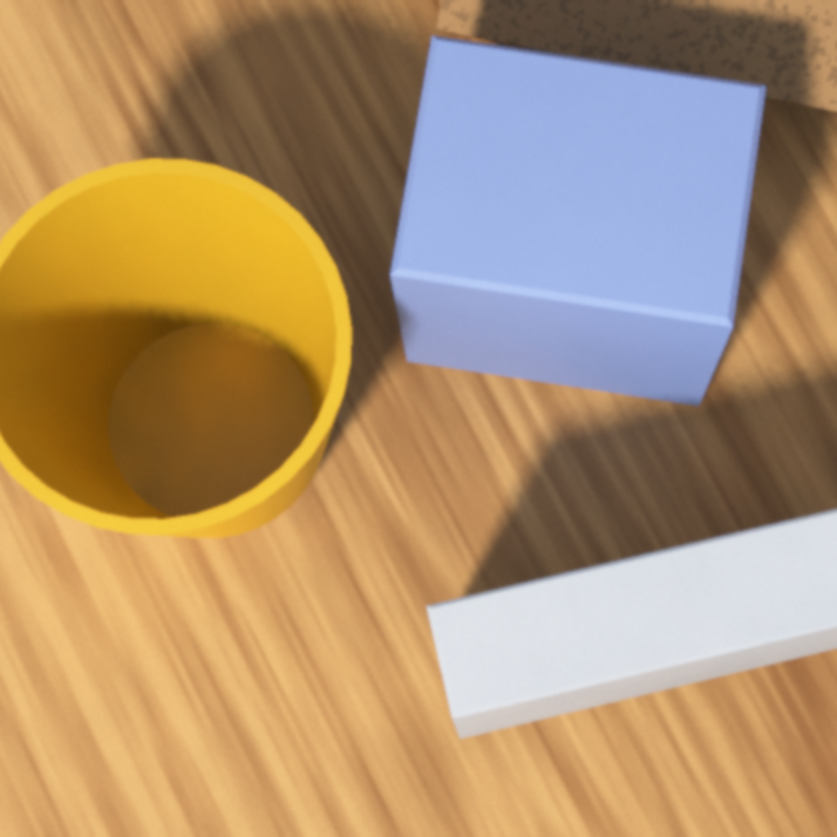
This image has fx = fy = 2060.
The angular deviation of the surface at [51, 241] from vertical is 9°.
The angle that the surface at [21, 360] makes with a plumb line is 9°.
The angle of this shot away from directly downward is 12°.
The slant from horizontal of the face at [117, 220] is 81°.
